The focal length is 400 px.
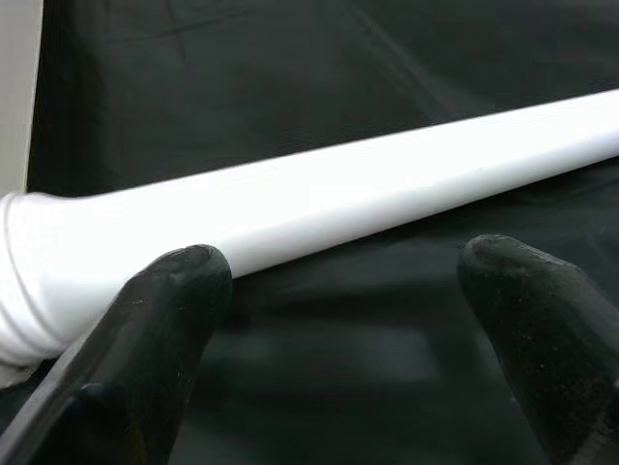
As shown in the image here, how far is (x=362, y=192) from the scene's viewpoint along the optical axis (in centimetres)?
14.0

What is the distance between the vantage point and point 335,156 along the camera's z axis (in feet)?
0.474

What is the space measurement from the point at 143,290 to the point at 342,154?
9.4 centimetres

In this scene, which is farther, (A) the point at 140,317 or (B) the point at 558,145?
(B) the point at 558,145

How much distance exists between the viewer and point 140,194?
0.126 meters

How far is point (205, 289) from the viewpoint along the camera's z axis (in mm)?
83

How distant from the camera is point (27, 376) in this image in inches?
4.68

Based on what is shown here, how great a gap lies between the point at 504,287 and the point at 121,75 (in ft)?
0.811

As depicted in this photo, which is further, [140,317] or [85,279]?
[85,279]

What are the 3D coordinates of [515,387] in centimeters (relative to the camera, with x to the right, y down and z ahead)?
(4.1, 3.2, 7.9)

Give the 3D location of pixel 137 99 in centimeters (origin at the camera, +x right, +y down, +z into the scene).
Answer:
(-10.0, -7.5, 22.3)

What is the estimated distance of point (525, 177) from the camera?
162 millimetres

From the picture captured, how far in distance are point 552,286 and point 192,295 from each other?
0.217ft

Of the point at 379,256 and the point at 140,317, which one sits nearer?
the point at 140,317

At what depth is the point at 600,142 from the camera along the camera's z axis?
17.1 centimetres

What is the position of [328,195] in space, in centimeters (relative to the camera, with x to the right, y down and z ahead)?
(0.5, -1.3, 13.7)

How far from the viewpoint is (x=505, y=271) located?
3.11 inches

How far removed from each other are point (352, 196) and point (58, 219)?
0.299 feet

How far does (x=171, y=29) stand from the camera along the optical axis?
0.893ft

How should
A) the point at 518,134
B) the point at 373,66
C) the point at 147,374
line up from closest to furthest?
the point at 147,374
the point at 518,134
the point at 373,66

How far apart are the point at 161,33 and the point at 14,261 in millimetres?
223

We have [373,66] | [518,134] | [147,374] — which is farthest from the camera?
[373,66]
